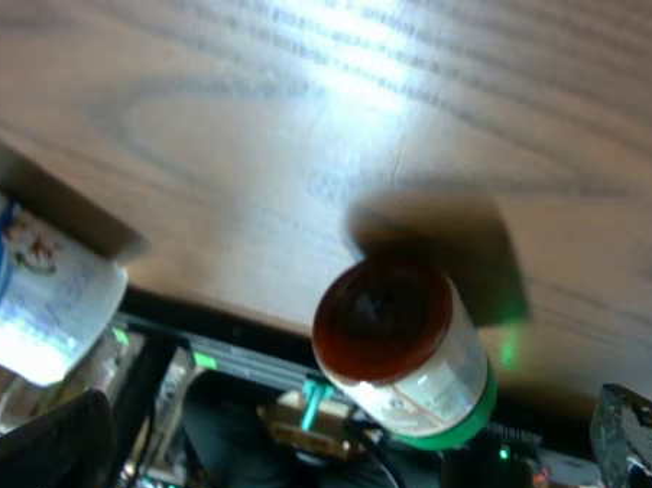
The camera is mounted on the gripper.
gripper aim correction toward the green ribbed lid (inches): right: 1.9, then down: 3.5
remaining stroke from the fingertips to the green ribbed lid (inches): 3.4
